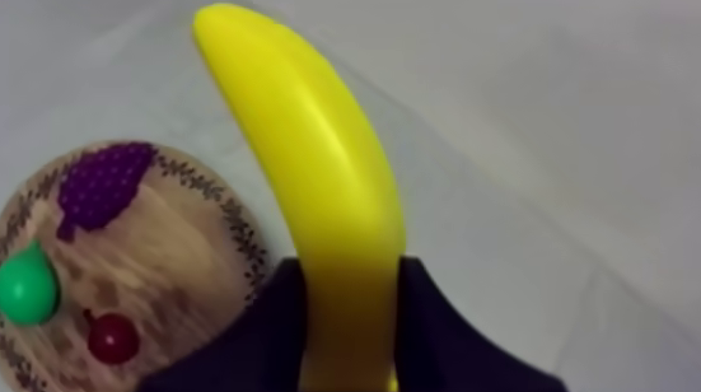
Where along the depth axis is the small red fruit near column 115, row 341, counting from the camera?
382 mm

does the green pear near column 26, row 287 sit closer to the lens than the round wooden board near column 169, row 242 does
yes

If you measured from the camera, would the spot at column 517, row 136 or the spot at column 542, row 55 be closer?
the spot at column 542, row 55

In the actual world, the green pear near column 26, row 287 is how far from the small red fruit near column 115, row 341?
96 mm

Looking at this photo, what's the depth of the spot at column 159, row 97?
523 mm

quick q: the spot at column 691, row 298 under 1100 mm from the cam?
yes

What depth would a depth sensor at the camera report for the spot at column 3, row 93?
470 mm

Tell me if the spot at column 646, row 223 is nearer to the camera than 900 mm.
yes

